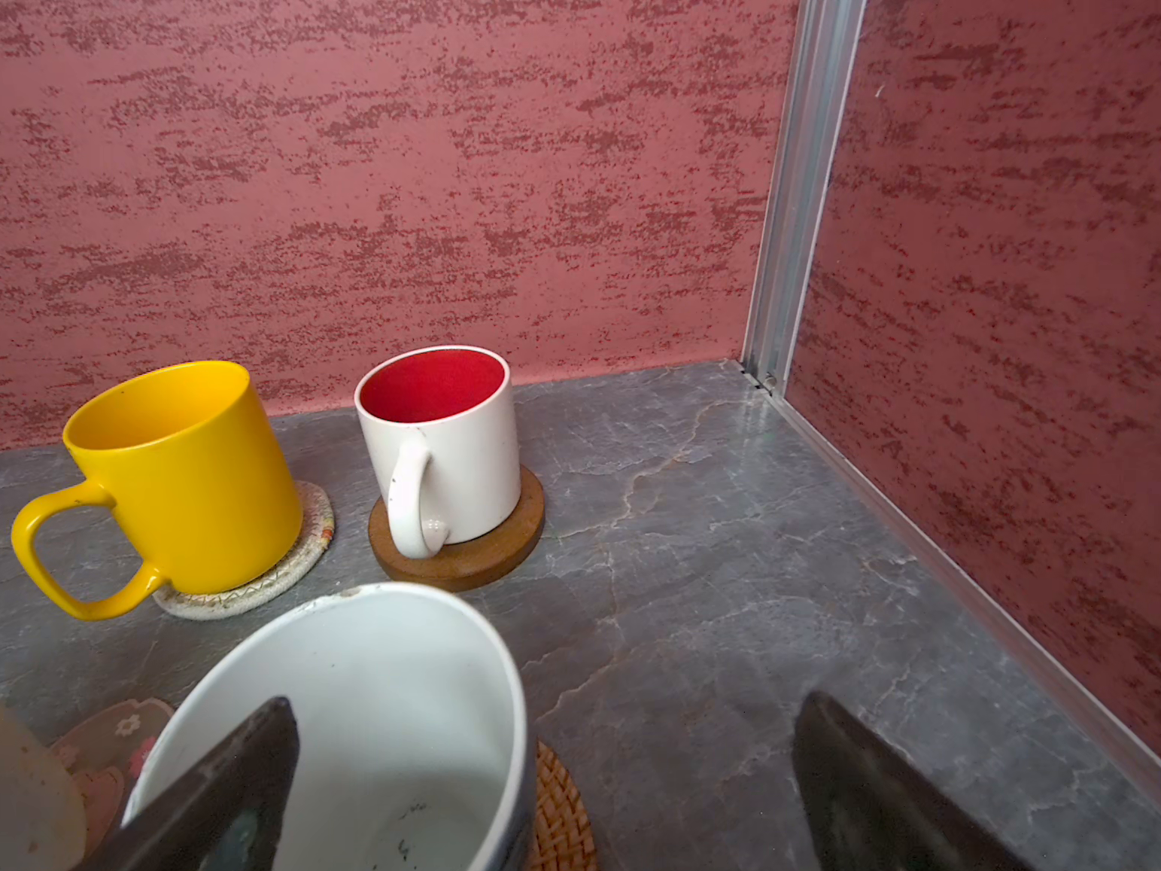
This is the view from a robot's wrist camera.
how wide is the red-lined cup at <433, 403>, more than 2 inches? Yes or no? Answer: Yes.
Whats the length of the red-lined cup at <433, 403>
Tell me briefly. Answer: Looks like 4.4 inches.
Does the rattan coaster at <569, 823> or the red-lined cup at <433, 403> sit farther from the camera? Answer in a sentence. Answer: The red-lined cup is the more distant one.
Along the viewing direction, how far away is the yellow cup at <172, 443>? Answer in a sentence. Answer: It's about 8.8 inches away.
